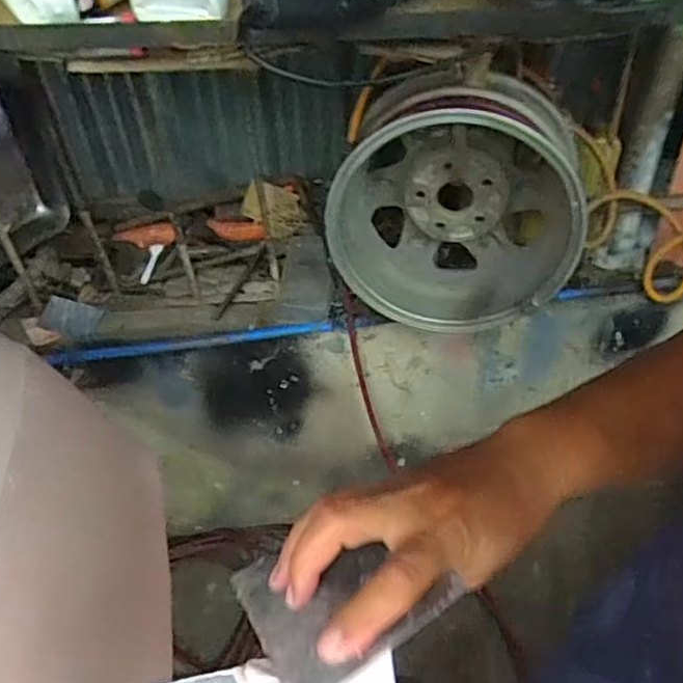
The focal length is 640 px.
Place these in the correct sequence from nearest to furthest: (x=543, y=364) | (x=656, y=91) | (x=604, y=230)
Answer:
1. (x=656, y=91)
2. (x=604, y=230)
3. (x=543, y=364)

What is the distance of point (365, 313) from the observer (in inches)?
48.81

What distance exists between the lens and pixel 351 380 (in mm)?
1360

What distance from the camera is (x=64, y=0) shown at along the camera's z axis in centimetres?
71.2

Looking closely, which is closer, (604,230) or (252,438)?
(604,230)

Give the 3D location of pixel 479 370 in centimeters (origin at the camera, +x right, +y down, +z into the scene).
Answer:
(29.4, 6.1, 136.6)

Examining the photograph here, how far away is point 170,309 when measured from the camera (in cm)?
128.5

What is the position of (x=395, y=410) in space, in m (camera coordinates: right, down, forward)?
(0.123, 0.156, 1.438)

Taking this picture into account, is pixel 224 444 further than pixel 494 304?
Yes

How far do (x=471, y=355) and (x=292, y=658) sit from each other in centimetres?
108.9

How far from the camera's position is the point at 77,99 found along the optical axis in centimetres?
129.6

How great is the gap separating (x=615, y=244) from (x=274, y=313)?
2.304 ft

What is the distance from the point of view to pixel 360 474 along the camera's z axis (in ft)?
5.09

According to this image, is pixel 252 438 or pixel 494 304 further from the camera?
pixel 252 438

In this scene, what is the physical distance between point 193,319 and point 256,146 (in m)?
0.41

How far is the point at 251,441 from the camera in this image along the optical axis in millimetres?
1483

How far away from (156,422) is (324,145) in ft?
2.33

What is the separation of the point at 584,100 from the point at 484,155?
1.345 feet

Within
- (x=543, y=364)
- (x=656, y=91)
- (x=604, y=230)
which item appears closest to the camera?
(x=656, y=91)

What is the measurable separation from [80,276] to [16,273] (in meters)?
0.11

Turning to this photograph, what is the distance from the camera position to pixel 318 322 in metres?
1.22

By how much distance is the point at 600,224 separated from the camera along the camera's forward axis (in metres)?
1.20

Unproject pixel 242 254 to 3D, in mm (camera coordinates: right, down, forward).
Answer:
(-198, -173, 1297)
